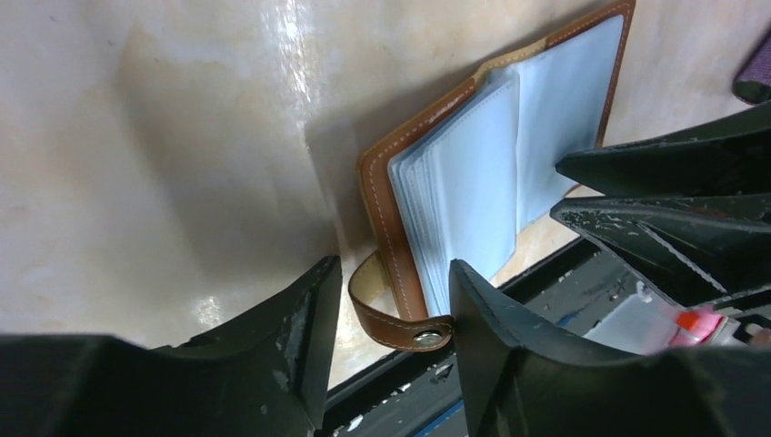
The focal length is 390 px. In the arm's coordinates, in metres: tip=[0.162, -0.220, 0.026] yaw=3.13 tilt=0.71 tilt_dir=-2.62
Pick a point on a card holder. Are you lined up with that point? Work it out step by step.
Card holder: pixel (461, 181)
Where the gripper would land if lowered vertically: (391, 269)
Error right in the picture ≈ 0.031 m
Error up in the picture ≈ 0.029 m
Picture right, in the arm's axes = (cos(yaw), sin(yaw)) = (cos(3.13), sin(3.13)) = (-1.000, 0.012)
Picture up, in the arm's axes = (-sin(yaw), cos(yaw)) = (-0.012, -1.000)
Move = error right × picture right + error up × picture up = 0.031 × (-1.000, 0.012) + 0.029 × (-0.012, -1.000) = (-0.031, -0.029) m
New position = tip + move = (0.162, -0.220) + (-0.031, -0.029) = (0.131, -0.249) m
Distance to move = √((-0.031)² + (-0.029)²) = 0.042 m
Lined up (within 0.02 m)? 0.042 ≥ 0.02, so no
